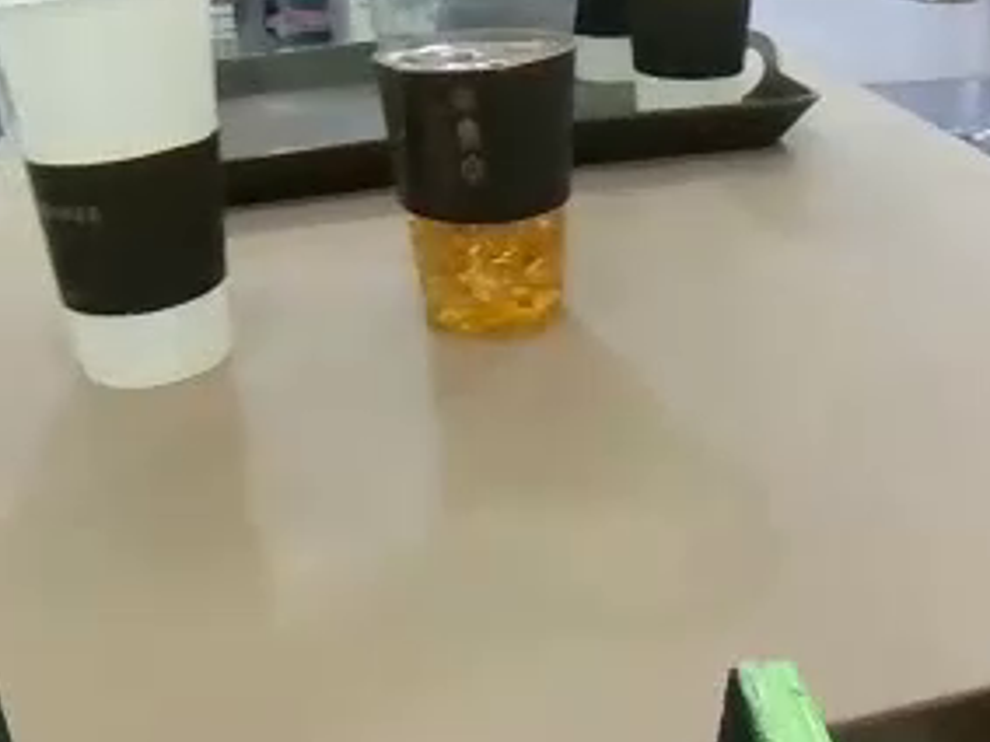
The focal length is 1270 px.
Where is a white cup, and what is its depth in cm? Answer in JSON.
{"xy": [92, 5], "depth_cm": 40.6}
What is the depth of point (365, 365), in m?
0.475
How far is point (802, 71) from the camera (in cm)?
85.0
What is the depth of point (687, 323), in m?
0.482
